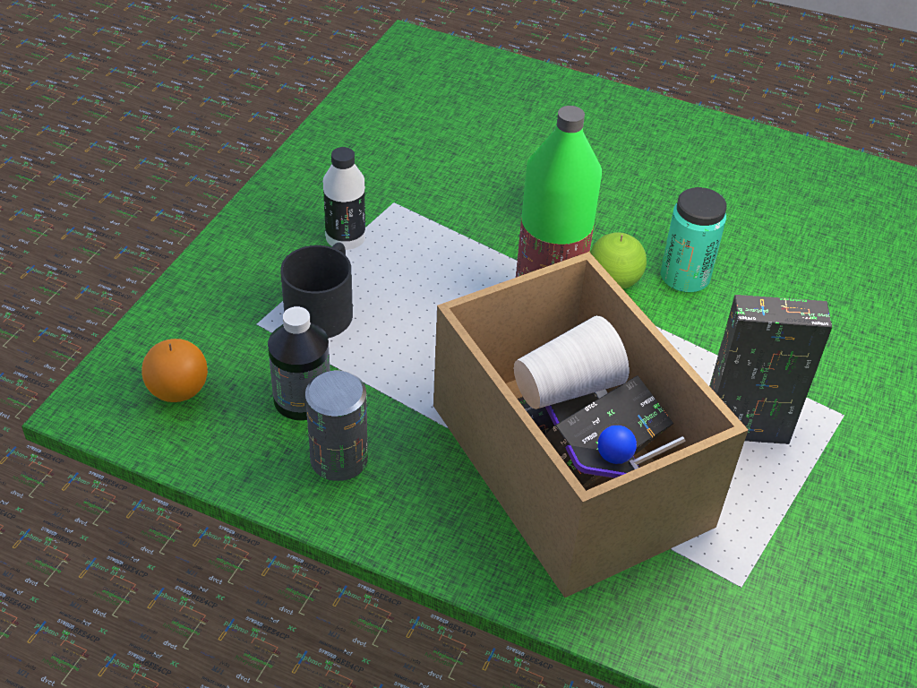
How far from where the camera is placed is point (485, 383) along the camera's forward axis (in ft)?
4.310

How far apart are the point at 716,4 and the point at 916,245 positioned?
2410mm

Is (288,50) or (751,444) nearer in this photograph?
(751,444)

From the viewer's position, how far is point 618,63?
3693 mm

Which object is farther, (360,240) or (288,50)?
(288,50)

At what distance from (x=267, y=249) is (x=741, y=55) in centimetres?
246.9

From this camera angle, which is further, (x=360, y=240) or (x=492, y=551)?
(x=360, y=240)

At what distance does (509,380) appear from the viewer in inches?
59.64

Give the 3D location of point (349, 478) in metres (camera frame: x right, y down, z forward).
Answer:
(-0.123, 0.153, 1.405)

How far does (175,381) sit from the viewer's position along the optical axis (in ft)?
4.702

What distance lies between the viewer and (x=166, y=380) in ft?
4.698

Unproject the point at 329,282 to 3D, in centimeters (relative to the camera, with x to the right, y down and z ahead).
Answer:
(-16.7, -7.9, 160.1)

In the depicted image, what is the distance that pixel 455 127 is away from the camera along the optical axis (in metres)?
1.878

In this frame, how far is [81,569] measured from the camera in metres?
2.407

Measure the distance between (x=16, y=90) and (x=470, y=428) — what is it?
2.561 meters

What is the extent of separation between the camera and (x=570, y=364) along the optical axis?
131.2 centimetres

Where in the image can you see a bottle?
[344,201]

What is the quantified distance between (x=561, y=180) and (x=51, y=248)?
197.2 centimetres

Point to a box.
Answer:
(770, 362)
